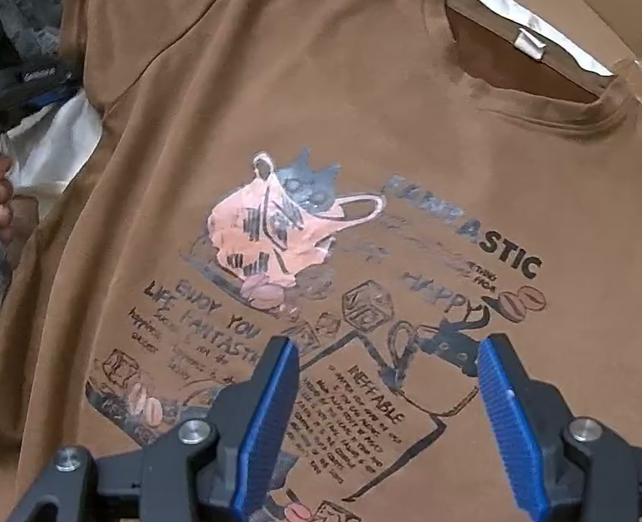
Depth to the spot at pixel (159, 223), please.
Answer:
29.4 cm.
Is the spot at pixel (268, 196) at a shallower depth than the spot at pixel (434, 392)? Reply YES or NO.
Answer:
NO.
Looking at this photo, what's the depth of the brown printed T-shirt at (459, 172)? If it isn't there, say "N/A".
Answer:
28.7 cm.
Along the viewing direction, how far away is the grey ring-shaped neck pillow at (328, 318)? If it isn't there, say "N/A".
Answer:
N/A
